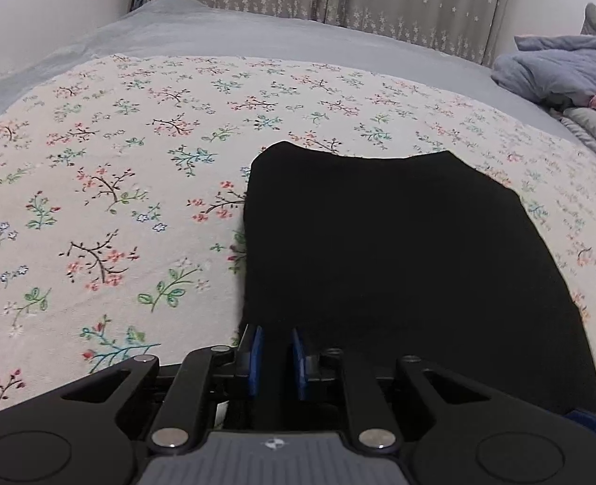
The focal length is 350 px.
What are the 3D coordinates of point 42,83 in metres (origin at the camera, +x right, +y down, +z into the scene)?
(-0.386, -0.249, 0.385)

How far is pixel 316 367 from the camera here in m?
0.101

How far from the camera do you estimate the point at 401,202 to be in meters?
0.250

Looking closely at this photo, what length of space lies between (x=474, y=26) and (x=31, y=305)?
2.653 metres

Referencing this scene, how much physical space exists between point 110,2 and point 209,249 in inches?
83.70

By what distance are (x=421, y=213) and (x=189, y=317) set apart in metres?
0.174

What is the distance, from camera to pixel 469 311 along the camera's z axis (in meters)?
0.188

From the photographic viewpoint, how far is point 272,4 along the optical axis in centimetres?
183.7

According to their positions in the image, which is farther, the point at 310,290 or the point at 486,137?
the point at 486,137

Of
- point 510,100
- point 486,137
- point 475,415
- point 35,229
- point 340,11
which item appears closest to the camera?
point 475,415

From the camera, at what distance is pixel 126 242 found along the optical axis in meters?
0.210

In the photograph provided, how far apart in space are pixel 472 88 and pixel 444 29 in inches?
64.83

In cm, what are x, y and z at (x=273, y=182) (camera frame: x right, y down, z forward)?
(-1.7, -4.3, 24.6)

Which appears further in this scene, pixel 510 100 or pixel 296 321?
pixel 510 100

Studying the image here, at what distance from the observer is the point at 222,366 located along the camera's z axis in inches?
3.88

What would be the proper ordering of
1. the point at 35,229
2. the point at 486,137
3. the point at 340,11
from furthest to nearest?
the point at 340,11, the point at 486,137, the point at 35,229

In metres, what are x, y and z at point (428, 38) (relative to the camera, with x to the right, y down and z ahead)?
(0.898, -1.370, 1.947)

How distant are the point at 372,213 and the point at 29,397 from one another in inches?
9.31

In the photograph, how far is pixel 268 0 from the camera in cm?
181.9

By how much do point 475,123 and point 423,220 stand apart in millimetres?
378

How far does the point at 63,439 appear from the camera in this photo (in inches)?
1.88

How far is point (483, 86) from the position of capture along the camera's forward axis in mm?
829

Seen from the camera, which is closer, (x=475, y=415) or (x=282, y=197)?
(x=475, y=415)
